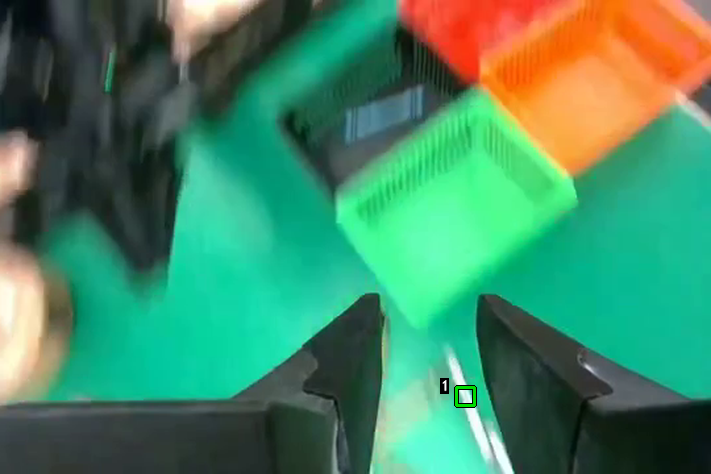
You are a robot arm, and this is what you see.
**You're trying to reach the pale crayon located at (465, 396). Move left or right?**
Right

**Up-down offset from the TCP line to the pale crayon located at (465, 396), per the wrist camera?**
18.1 centimetres down

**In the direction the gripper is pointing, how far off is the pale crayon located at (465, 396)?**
18.5 centimetres

